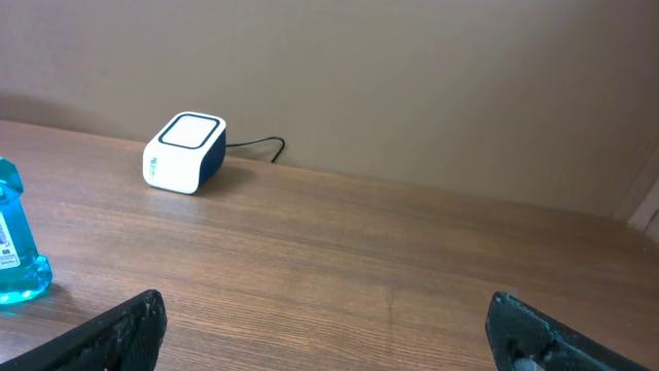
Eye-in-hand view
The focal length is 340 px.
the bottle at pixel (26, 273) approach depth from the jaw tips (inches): 6
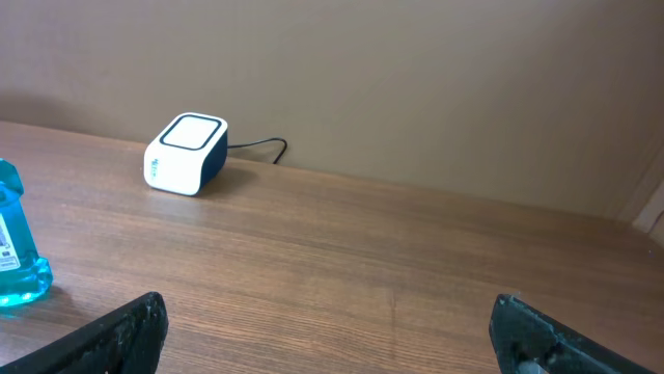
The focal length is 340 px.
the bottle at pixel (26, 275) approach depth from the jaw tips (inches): 6
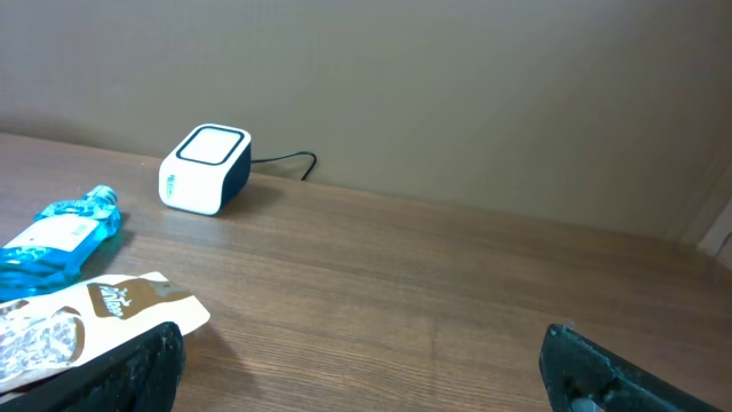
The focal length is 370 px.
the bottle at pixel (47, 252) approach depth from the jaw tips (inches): 8
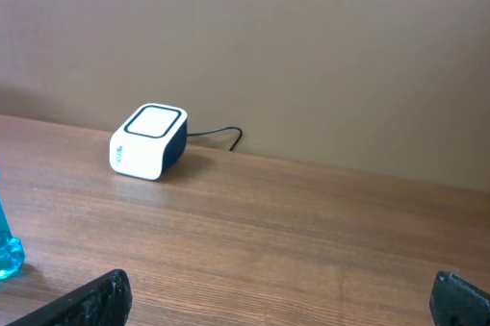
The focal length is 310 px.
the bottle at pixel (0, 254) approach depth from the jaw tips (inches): 6
